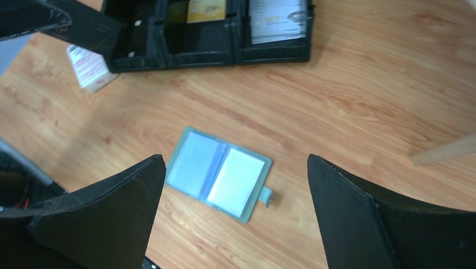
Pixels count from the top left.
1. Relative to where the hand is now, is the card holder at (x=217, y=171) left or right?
left
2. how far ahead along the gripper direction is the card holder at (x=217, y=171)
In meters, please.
0.116 m
